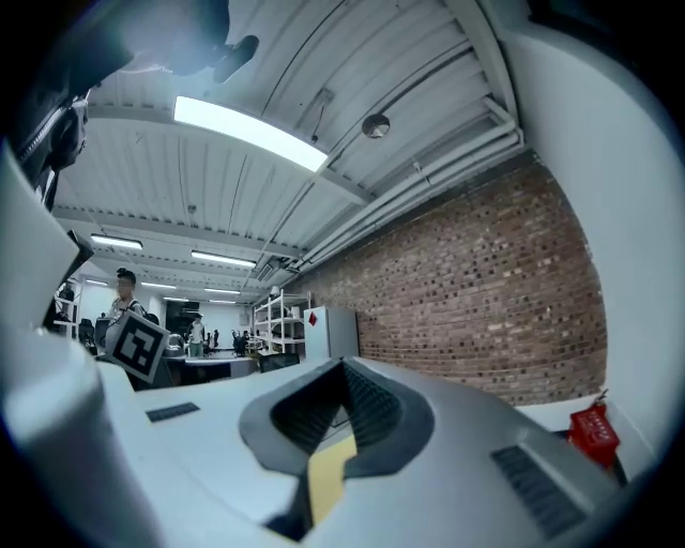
the spot at [292, 347] distance to camera ... 3.5 meters.
est. distance the spot at [358, 134] to the spot at [292, 347] ... 4.0 meters.
the spot at [356, 263] z distance from camera ... 2.3 meters.
lens-to-spot at [411, 252] distance ... 1.7 meters.
the spot at [383, 145] z-depth ... 1.3 meters.
camera-to-spot at [299, 181] distance ... 1.6 meters.
